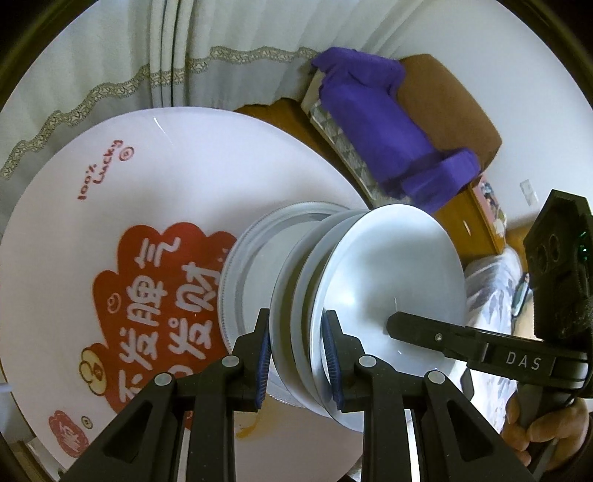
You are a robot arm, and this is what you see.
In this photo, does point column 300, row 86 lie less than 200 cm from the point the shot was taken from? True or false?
true
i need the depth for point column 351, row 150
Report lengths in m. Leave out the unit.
0.978
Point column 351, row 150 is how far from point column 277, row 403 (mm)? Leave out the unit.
1052
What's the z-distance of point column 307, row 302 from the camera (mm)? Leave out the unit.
108
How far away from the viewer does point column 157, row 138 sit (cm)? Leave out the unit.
21.4
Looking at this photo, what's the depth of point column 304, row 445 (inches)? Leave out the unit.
7.7
